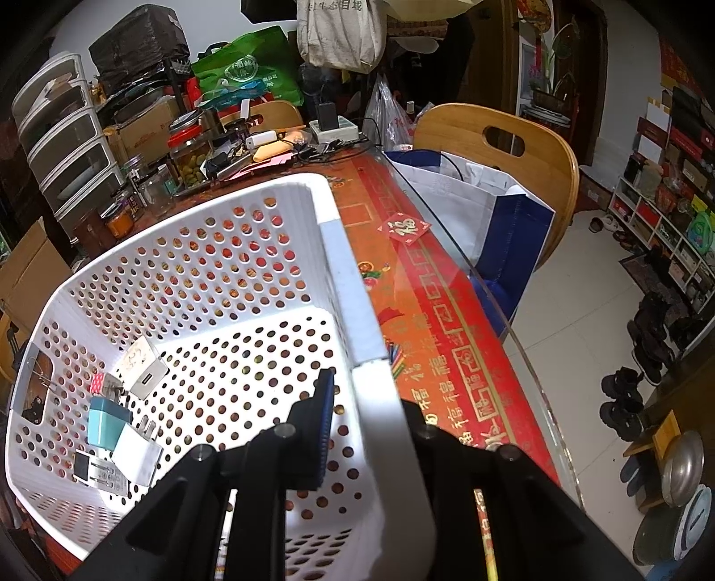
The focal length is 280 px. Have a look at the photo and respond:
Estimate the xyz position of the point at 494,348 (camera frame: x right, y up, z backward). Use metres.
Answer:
(0.126, -0.037, -0.222)

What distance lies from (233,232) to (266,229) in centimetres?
2.7

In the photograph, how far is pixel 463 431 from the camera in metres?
0.18

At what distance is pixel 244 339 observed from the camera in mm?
244

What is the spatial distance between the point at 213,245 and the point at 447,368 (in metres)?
0.22

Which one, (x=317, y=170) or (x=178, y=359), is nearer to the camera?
(x=178, y=359)

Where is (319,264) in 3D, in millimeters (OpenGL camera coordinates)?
(-28, 35, -220)

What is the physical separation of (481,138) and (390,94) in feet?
1.25

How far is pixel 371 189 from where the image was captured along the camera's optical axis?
42.7cm

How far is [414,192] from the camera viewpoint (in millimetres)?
409

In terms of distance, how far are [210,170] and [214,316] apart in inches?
17.75

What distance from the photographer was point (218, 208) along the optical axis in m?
0.18

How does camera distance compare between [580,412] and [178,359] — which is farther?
[580,412]

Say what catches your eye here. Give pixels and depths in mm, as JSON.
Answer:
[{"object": "blue-white bag", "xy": [491, 209], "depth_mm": 394}, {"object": "white perforated basket", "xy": [352, 291], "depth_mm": 109}]

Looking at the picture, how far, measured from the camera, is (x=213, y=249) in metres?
0.20

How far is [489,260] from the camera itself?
0.46 metres

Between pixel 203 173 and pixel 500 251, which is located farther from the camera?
pixel 203 173

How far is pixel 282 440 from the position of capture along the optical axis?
7.9 centimetres
